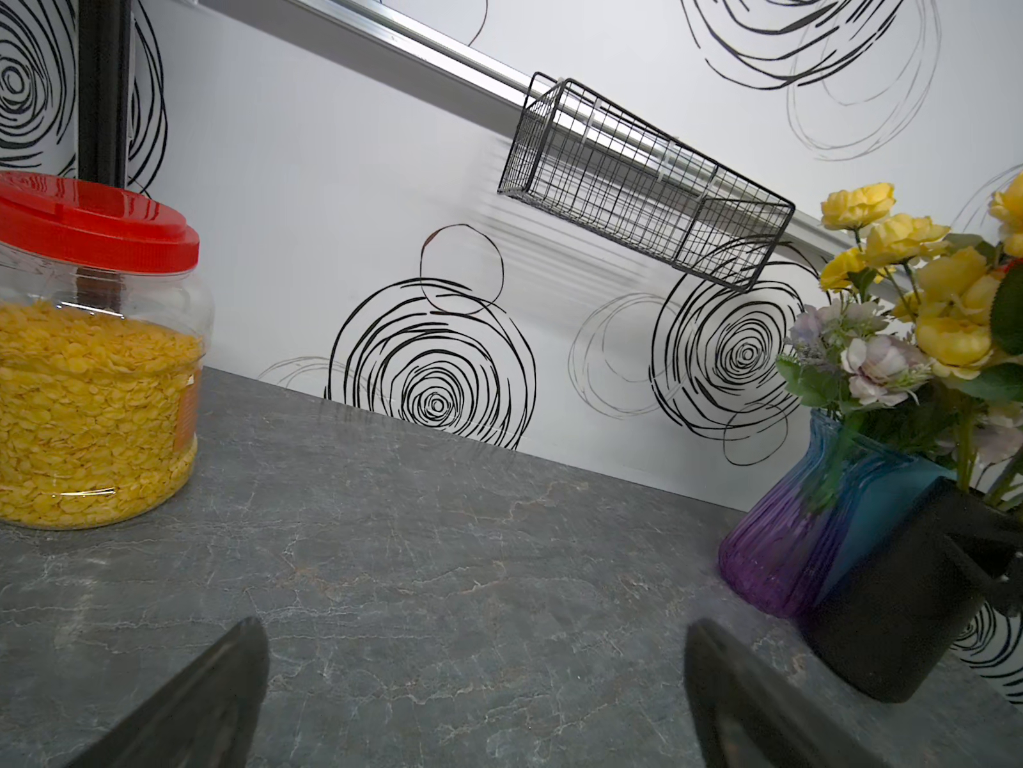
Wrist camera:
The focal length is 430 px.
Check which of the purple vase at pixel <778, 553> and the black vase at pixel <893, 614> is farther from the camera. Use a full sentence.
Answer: Of the purple vase at pixel <778, 553> and the black vase at pixel <893, 614>, the more distant from the viewpoint is the purple vase.
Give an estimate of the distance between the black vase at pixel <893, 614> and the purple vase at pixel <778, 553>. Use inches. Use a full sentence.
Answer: Measured point to point, the black vase at pixel <893, 614> and the purple vase at pixel <778, 553> are 4.0 inches apart.
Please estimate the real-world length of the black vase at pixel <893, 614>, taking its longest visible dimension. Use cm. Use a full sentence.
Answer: The physical length of the black vase at pixel <893, 614> comes to roughly 21.3 centimetres.
